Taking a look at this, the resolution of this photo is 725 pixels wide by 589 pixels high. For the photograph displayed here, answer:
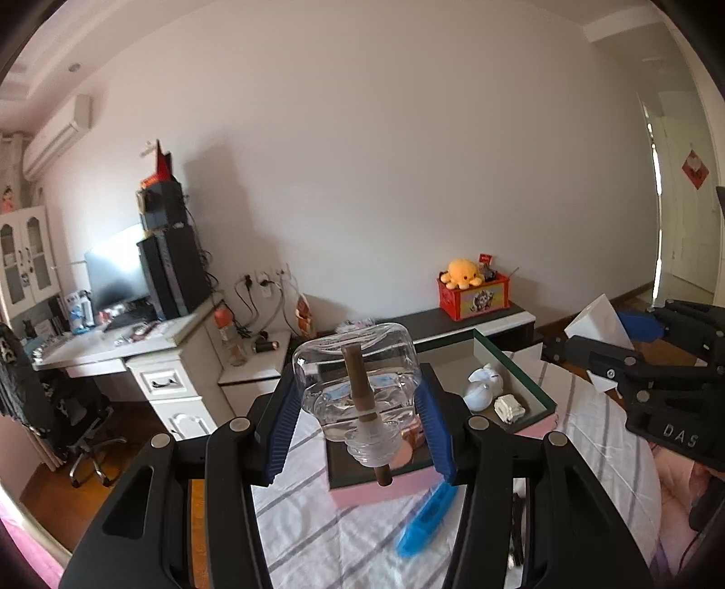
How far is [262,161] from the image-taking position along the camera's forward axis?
45.19 inches

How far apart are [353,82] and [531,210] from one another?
119.8cm

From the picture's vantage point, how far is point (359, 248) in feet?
4.318

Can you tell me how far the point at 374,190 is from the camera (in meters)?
1.242

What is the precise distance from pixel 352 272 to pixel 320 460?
1.081 meters

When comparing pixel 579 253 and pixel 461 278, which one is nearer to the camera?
pixel 461 278

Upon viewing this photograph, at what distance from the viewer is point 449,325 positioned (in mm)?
1228

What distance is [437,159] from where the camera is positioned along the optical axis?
1.223m

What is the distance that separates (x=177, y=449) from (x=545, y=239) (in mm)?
1852

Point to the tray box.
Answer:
[520,367]

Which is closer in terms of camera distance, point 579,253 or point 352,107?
point 352,107

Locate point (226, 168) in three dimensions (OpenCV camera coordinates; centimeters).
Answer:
(-62.3, -62.3, 113.4)

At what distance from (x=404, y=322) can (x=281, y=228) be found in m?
0.742

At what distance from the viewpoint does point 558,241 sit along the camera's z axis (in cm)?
141.4

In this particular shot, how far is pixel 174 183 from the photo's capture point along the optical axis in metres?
0.975

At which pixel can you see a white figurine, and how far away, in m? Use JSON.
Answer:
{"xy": [485, 385], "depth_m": 0.332}

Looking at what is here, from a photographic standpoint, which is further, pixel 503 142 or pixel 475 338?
pixel 503 142

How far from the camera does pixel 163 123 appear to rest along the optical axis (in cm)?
100.1

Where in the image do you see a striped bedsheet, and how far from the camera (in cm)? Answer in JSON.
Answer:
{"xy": [316, 520], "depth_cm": 23.3}

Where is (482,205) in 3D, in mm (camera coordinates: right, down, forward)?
(666, -494, 1309)

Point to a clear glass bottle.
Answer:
(357, 376)

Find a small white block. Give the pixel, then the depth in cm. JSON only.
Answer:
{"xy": [509, 407], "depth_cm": 30.4}
